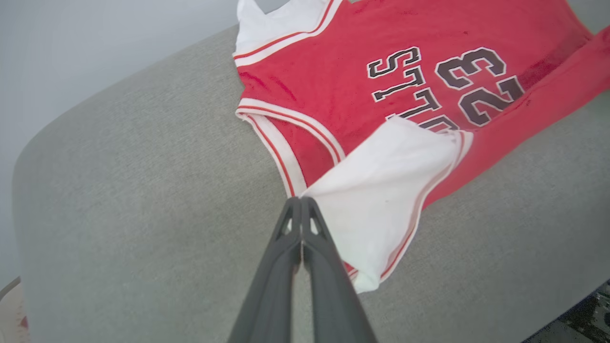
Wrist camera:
[request] Looking at this photo, what's the depth of point 100,200?
[reply] 278 millimetres
[request] Check whether the distance from the camera to point 116,249 exceeds 100 millimetres. (yes/no)
[reply] yes
[request] what depth is point 494,38 at
[reply] 270 millimetres
[request] What's the depth of point 499,304 in this frame?
[reply] 209 millimetres
